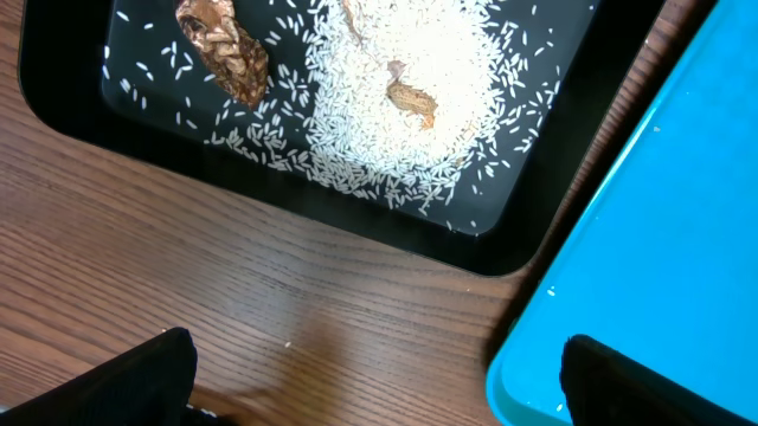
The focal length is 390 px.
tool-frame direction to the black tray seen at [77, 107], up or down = up
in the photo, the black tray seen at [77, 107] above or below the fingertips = above
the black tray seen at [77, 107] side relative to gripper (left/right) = left
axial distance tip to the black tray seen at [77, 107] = 134 millimeters
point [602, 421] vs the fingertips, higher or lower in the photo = lower
